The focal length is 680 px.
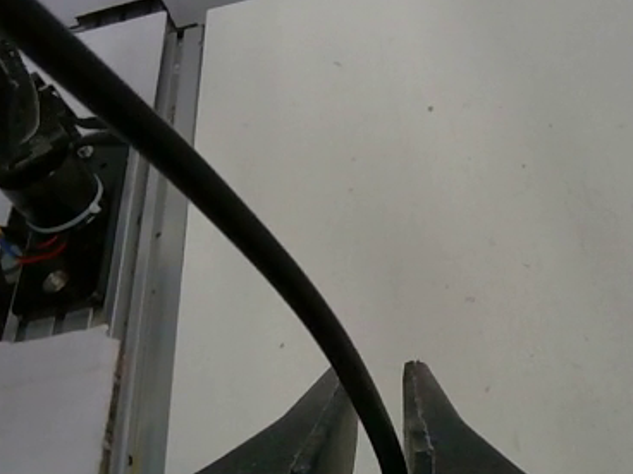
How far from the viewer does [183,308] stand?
49.2 cm

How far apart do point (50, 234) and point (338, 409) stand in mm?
504

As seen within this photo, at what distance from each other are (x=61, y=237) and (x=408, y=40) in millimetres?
350

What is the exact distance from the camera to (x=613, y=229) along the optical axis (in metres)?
0.433

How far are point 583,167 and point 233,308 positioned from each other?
0.891ft

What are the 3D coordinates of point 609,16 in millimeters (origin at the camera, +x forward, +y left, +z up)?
(585, -259, 196)

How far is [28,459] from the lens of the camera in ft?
1.454

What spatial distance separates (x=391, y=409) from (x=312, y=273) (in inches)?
5.01

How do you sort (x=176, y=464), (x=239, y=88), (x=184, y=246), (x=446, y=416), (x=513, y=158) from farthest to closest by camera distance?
(x=239, y=88) → (x=184, y=246) → (x=513, y=158) → (x=176, y=464) → (x=446, y=416)

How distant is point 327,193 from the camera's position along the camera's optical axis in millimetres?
533

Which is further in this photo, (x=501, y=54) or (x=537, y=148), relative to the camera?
(x=501, y=54)

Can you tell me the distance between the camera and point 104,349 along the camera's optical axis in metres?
0.491

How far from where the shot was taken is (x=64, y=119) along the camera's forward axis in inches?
20.26

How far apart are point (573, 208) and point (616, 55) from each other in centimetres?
17.7

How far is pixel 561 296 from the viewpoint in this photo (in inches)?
16.15

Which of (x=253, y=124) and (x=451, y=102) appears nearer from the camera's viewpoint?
(x=451, y=102)

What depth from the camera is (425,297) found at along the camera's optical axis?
44.0 centimetres

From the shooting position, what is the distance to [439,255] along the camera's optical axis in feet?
1.512

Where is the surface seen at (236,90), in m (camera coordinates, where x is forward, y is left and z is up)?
(0.660, 0.072, 0.136)

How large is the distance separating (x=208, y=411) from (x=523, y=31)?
426mm

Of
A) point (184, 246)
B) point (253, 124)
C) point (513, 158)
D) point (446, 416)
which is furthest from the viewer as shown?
point (253, 124)

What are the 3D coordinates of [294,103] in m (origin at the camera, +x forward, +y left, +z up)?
(0.621, 0.017, 0.117)
